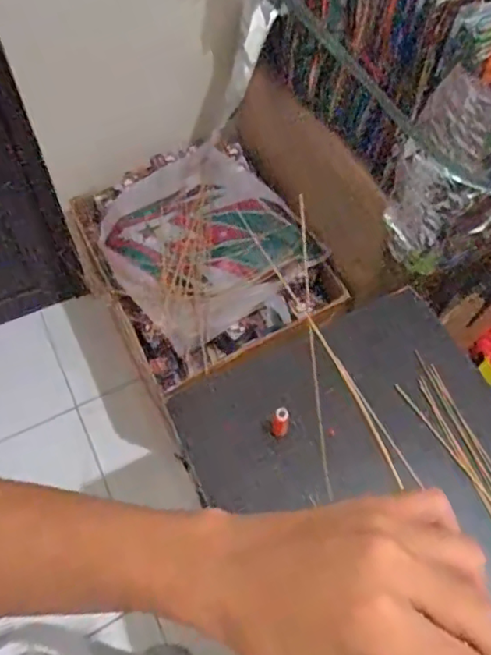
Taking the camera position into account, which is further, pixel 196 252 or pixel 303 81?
pixel 196 252

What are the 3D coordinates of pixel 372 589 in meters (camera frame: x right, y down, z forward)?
(0.051, 0.103, 0.241)

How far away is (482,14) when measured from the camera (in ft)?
2.12

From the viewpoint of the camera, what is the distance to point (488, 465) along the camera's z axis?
72.7cm

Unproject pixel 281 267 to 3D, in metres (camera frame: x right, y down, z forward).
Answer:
(0.074, -0.130, 1.169)

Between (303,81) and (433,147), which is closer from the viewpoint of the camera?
(433,147)

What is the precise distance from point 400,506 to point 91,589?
0.552 feet

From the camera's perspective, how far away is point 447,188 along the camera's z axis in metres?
0.83

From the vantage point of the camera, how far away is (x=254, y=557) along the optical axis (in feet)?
0.94

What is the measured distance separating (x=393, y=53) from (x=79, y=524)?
2.467ft

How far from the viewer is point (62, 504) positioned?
0.35 metres

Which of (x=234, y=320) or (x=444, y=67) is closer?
(x=444, y=67)

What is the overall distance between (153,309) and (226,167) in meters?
0.38

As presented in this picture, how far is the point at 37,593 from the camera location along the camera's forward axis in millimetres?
343

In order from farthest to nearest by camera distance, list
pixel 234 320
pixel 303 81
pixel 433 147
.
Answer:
pixel 234 320, pixel 303 81, pixel 433 147

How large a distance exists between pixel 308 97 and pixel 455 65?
38.9cm

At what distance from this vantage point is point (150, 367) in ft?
3.86

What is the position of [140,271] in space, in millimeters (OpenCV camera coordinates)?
(-215, -121, 1186)

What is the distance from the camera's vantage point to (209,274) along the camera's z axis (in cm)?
117.2

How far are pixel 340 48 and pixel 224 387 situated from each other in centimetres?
68.7

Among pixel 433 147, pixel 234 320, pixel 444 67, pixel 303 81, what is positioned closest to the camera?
pixel 444 67

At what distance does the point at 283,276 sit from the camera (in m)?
1.17

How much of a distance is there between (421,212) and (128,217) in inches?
25.42
